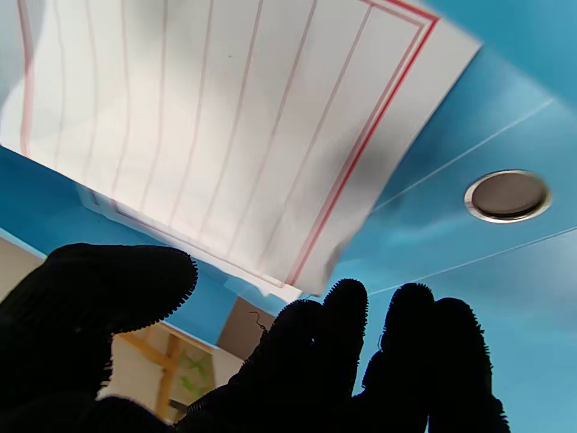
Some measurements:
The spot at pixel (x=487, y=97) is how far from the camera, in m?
0.110 m.
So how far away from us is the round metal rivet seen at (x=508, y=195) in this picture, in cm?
13.5 cm.
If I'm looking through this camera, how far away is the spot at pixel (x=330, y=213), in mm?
165 mm.
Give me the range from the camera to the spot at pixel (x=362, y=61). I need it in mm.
113 mm.
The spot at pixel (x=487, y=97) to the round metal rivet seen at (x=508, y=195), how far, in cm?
4.6 cm.
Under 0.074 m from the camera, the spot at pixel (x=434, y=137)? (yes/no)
No.
